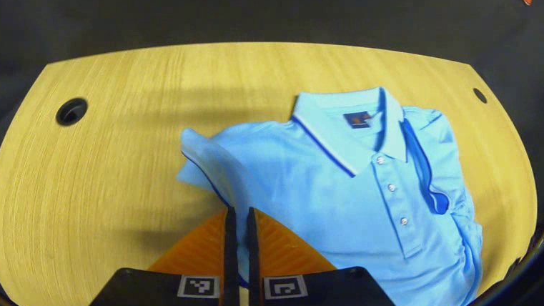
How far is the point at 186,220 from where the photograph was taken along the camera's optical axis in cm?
19.0

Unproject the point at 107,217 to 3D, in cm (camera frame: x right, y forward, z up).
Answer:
(-15.2, 17.0, -7.8)

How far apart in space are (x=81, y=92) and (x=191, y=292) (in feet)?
1.079

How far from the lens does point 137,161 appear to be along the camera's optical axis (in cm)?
20.3

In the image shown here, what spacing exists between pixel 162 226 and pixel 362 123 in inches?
10.20

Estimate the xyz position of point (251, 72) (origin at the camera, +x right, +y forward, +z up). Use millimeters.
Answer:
(-25, 287, 122)

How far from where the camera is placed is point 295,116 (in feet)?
0.854

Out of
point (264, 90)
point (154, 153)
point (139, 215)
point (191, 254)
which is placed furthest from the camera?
point (264, 90)

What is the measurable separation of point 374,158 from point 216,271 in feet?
0.732

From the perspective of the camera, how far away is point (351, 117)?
27.5cm

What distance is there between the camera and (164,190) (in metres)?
0.197

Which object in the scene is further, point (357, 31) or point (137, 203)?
point (357, 31)

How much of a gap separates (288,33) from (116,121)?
28.3 cm

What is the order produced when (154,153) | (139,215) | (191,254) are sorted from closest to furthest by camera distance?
1. (191,254)
2. (139,215)
3. (154,153)

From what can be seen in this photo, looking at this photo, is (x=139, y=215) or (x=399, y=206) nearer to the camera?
(x=139, y=215)

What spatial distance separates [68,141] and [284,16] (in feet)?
1.130

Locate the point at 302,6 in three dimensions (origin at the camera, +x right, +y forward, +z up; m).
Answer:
(0.050, 0.251, 0.222)

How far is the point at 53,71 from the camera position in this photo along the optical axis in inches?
9.10

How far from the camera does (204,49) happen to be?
0.294 metres

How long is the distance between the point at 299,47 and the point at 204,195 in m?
0.284

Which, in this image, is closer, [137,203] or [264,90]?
[137,203]

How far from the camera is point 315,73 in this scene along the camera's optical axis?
304mm

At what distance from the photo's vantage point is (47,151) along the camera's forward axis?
180 mm
